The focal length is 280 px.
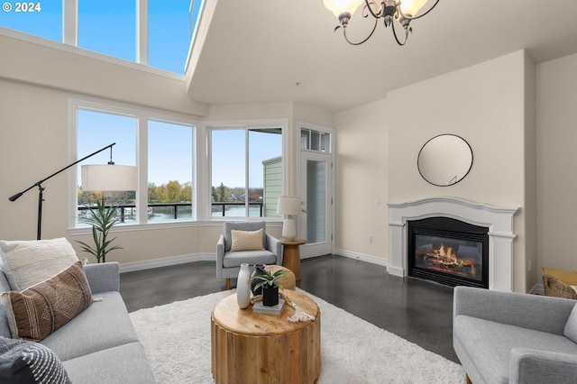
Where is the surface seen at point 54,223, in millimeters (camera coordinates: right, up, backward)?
(-3187, -424, -3822)

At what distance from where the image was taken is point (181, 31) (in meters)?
4.79

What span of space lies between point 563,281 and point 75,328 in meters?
4.45

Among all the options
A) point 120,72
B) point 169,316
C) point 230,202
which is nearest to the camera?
point 169,316

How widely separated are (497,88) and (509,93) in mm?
150

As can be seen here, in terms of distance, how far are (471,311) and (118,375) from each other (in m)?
2.03

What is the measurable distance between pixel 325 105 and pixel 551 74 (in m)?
3.08

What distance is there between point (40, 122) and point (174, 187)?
195cm

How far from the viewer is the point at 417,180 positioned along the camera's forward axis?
4047 millimetres

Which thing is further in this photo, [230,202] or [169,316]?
[230,202]

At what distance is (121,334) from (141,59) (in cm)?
433

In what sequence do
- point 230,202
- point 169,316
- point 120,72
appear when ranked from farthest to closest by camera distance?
1. point 230,202
2. point 120,72
3. point 169,316

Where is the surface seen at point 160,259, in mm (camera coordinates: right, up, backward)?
(-2141, -1119, -4676)

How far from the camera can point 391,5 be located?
1.66 m

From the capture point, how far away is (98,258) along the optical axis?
11.6 ft

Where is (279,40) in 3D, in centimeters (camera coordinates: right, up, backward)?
(-10, 163, -301)

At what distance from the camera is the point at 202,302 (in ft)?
10.1

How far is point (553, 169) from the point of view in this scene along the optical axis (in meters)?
3.37

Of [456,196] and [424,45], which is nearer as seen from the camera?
[424,45]

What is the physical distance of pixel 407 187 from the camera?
4.16 m

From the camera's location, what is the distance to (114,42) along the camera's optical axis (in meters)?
4.26

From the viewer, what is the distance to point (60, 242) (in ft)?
7.33
